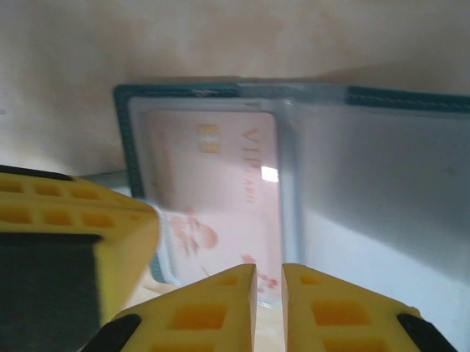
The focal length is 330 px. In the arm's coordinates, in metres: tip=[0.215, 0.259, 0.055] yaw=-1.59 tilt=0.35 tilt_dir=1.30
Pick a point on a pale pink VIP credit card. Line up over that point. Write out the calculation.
Pale pink VIP credit card: pixel (216, 176)
Going straight down, the gripper lands at: (305, 205)
Gap right in the picture ≈ -0.036 m
Gap up in the picture ≈ 0.010 m
Picture right, in the arm's axes = (cos(yaw), sin(yaw)) = (cos(-1.59), sin(-1.59)) = (-0.019, -1.000)
Picture up, in the arm's axes = (-sin(yaw), cos(yaw)) = (1.000, -0.019)
Move = gap right × picture right + gap up × picture up = -0.036 × (-0.019, -1.000) + 0.010 × (1.000, -0.019) = (0.011, 0.036) m
New position = tip + move = (0.215, 0.259) + (0.011, 0.036) = (0.226, 0.295) m
Distance to move = √(0.011² + 0.036²) = 0.038 m
Lined up to begin with (within 0.02 m)? 0.038 ≥ 0.02, so no
